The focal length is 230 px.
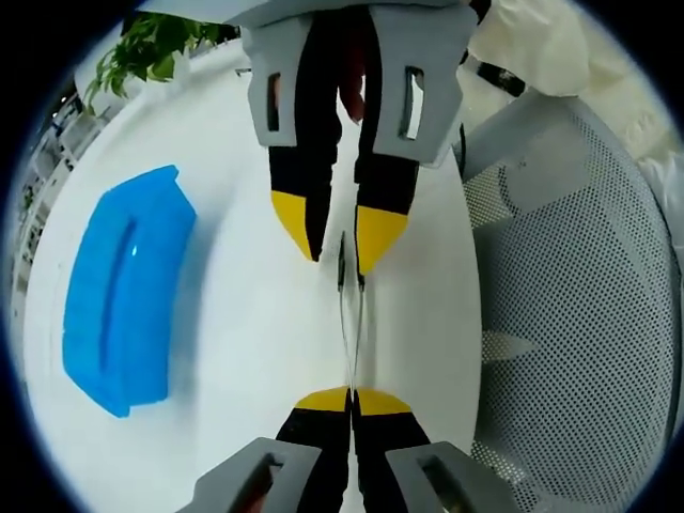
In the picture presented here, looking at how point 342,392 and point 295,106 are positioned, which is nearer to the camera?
point 295,106

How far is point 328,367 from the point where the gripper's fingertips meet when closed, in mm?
23

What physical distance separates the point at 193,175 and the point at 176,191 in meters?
0.070

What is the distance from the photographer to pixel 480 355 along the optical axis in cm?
13.6

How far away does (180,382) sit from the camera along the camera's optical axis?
0.109 meters

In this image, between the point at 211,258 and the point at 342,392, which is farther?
the point at 211,258

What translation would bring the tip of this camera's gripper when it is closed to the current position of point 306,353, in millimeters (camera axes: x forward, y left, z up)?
(12, 33, 14)

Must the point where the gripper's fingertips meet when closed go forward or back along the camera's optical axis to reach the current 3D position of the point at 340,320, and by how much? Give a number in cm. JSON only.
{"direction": "forward", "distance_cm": 2.1}

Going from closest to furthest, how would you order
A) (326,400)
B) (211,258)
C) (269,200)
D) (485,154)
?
(326,400) < (211,258) < (269,200) < (485,154)

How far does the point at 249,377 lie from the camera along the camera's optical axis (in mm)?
118

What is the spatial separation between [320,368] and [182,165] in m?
0.253

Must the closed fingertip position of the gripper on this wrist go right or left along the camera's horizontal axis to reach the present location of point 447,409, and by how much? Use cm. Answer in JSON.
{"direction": "right", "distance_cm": 5.6}

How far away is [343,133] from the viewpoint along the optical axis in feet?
0.646

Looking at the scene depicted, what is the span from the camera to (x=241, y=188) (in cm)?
16.4

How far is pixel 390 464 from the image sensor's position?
0.152 feet

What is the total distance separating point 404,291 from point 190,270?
0.513ft

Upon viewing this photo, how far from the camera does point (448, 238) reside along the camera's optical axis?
0.164m

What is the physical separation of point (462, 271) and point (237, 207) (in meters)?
0.181

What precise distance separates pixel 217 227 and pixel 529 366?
269 mm

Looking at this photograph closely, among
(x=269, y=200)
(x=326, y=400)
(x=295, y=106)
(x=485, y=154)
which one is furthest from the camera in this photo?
(x=485, y=154)

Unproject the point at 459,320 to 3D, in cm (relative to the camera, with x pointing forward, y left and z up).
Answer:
(14.3, -7.1, -2.9)

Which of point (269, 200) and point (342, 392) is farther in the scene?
point (269, 200)

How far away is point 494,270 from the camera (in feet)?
0.580

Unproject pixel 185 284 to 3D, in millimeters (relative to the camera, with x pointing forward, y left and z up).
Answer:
(132, 126, -4)

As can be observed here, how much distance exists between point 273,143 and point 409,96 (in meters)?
0.059

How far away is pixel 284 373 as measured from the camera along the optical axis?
0.400 feet

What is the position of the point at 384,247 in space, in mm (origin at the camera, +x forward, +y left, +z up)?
(102, -13, 14)
